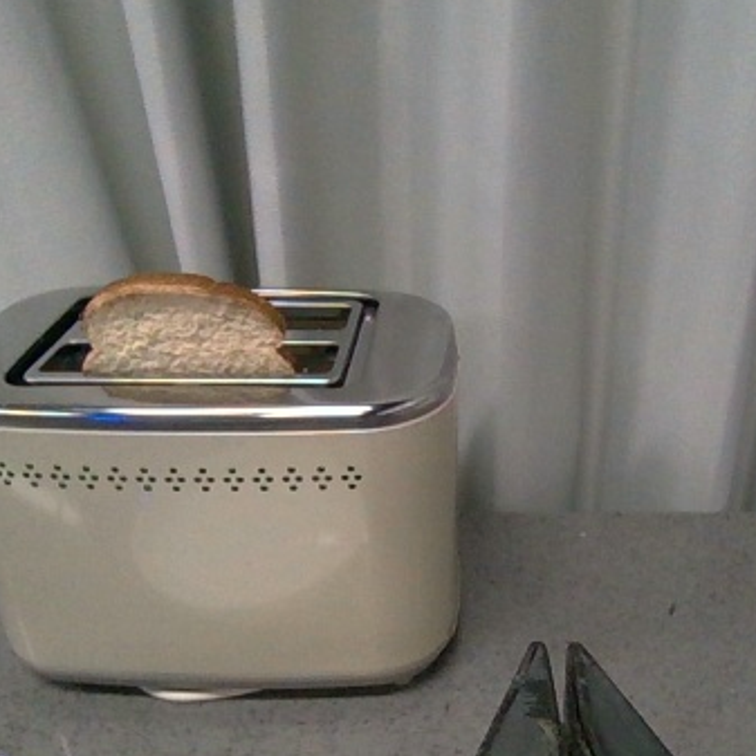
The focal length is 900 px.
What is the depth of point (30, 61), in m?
0.498
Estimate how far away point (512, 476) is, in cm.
65.6
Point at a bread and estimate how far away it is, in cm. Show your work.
Pixel: (155, 321)
Opposite edges: (86, 326), (283, 326)
Apparent size = 283 - 86 = 197 px
True size ≈ 9.0 cm
Depth = focal length * true size / apparent size = 900 * 9.0 / 197 = 41.1 cm
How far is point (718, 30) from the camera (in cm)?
49.5
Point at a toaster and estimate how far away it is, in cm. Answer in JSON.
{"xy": [191, 539], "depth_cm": 42.2}
